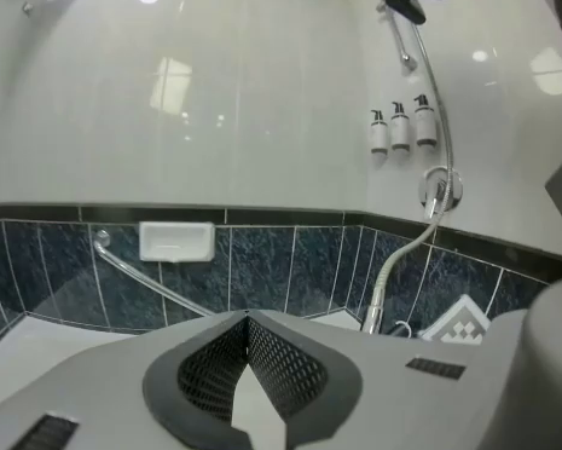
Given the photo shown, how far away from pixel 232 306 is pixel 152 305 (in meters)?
0.286

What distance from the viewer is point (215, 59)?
0.432 meters

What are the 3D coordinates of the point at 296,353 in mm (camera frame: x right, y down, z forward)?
(8, 54, 69)

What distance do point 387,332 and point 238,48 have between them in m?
1.167

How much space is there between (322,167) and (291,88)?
30.2 centimetres

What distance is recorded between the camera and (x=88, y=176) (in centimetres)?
34.8

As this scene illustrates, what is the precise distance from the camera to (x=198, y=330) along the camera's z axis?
7.8cm

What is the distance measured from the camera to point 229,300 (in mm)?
613

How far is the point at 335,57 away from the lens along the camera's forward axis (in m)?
0.603

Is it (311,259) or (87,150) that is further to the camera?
(311,259)

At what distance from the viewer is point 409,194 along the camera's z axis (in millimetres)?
596

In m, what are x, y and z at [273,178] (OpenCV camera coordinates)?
(-0.022, -0.154, 0.591)

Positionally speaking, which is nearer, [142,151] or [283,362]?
[283,362]

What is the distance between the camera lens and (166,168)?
44.8 centimetres

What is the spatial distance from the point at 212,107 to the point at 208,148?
0.132m

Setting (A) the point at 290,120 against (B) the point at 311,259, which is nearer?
(A) the point at 290,120

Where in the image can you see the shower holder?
[403, 0]

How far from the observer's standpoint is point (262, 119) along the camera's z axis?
536 millimetres
